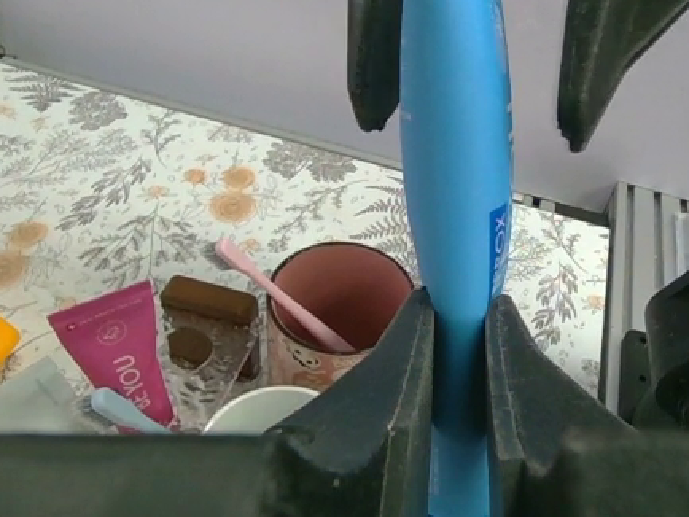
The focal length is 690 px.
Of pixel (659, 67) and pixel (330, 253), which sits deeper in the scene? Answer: In terms of distance to the camera, between pixel (659, 67) and pixel (330, 253) the larger belongs to pixel (659, 67).
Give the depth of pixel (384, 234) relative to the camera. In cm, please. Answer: The camera is separated from pixel (384, 234) by 63.4 cm.
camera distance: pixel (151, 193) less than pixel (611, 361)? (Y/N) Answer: N
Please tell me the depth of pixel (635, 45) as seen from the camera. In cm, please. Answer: As far as I can tell, pixel (635, 45) is 14.1 cm from the camera.
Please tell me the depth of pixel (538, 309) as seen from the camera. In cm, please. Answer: From where the picture was taken, pixel (538, 309) is about 57.8 cm away.
